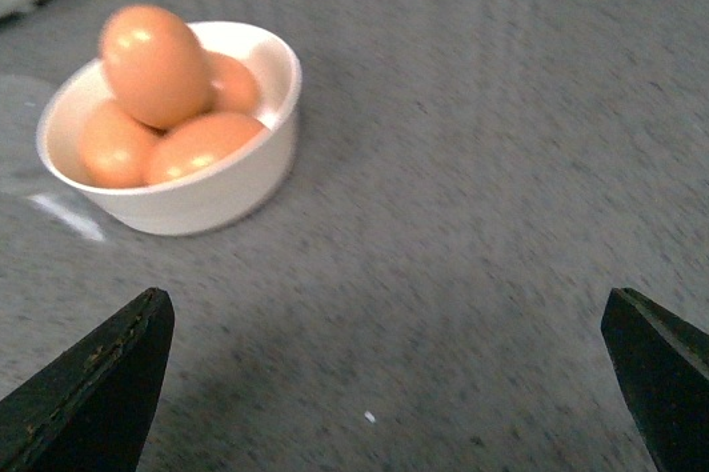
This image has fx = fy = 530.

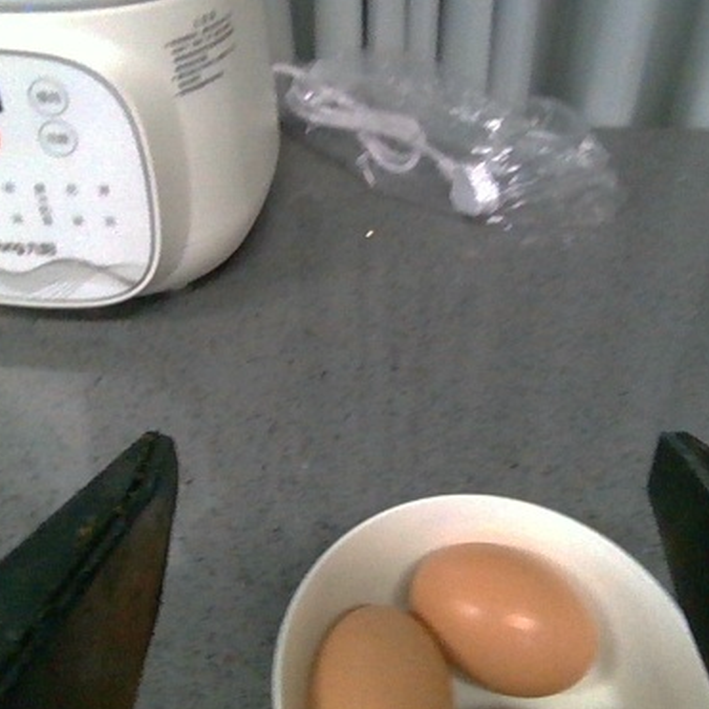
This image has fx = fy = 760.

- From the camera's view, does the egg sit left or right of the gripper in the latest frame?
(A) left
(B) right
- B
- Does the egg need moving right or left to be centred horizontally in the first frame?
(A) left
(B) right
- B
